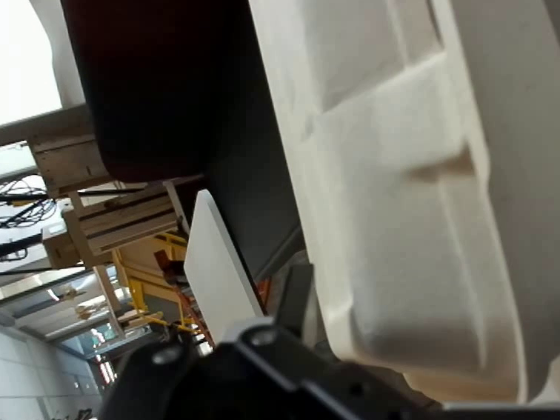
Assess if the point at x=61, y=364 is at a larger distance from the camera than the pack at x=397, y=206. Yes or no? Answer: Yes.
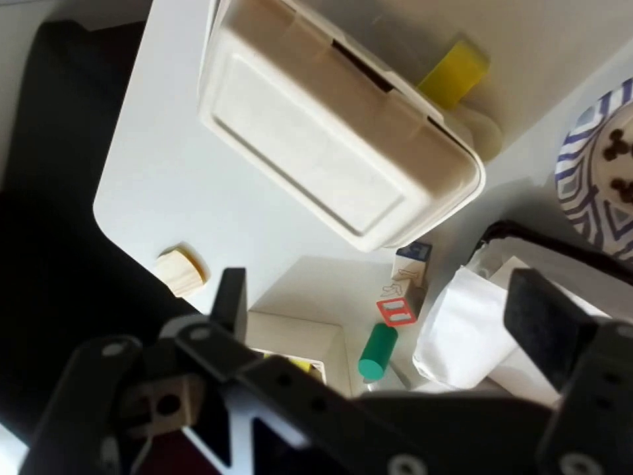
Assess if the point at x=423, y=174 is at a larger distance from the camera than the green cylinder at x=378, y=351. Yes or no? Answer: No.
